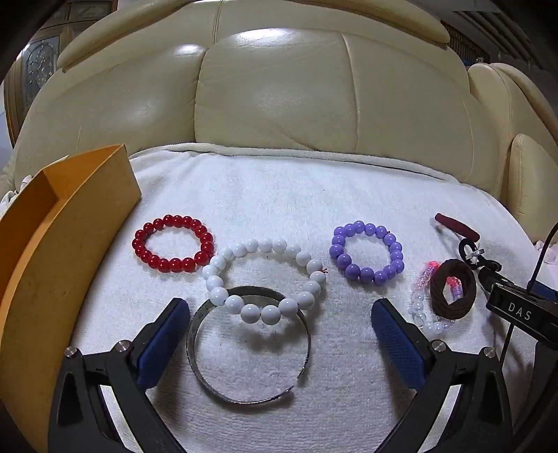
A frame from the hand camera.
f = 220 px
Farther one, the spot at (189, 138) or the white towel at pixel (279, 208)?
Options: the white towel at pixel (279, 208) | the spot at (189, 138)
the spot at (189, 138)
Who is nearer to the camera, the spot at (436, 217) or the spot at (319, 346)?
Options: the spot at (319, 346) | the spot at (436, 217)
the spot at (319, 346)
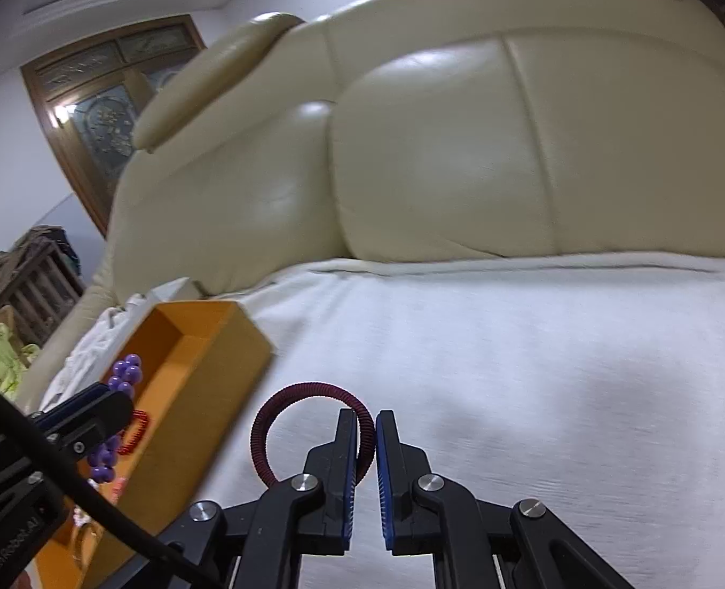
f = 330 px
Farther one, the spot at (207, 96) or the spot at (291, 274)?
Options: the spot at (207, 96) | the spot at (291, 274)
the spot at (207, 96)
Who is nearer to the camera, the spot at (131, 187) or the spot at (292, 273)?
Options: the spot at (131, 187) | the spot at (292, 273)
the spot at (292, 273)
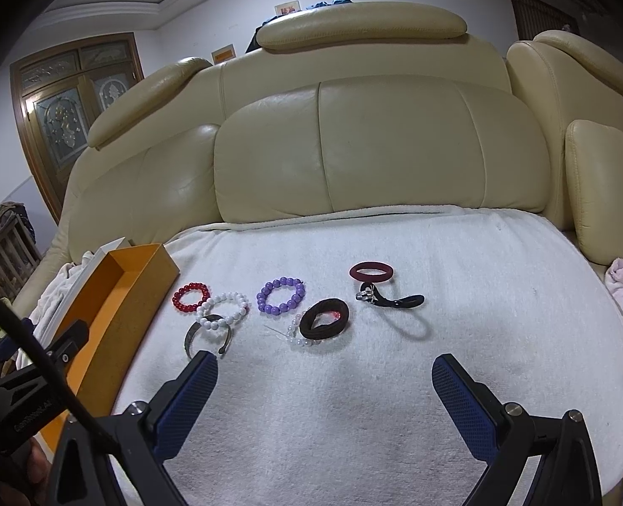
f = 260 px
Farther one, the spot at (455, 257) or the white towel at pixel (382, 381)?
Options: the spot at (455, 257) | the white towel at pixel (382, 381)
the spot at (455, 257)
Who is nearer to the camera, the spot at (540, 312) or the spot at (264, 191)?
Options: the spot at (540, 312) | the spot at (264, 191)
the spot at (540, 312)
